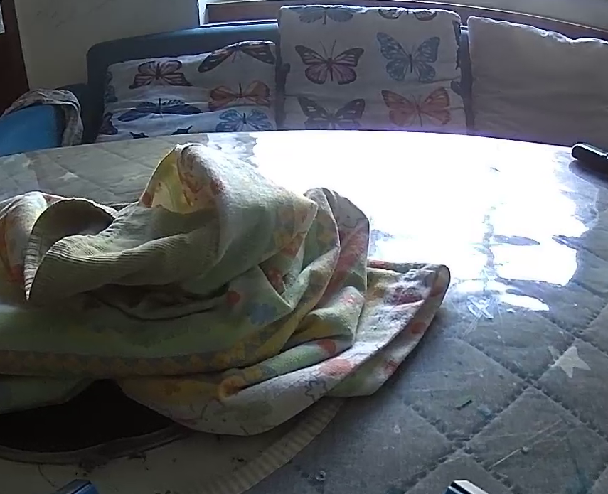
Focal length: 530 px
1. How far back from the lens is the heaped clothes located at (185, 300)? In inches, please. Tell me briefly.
Around 8.3in.
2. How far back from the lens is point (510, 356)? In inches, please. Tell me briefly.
Around 9.5in.
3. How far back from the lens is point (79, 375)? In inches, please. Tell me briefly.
Around 7.9in.
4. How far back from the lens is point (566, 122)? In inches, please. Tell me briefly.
Around 63.5in.
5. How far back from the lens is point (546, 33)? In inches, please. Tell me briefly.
Around 63.2in.
